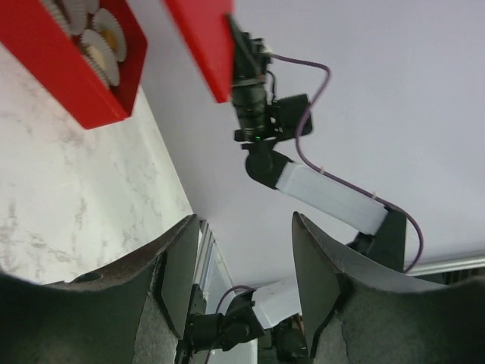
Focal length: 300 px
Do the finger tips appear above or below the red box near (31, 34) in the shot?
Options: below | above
below
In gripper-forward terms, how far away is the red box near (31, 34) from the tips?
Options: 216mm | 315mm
216mm
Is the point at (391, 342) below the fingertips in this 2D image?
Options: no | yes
yes
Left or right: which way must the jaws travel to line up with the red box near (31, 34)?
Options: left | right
left
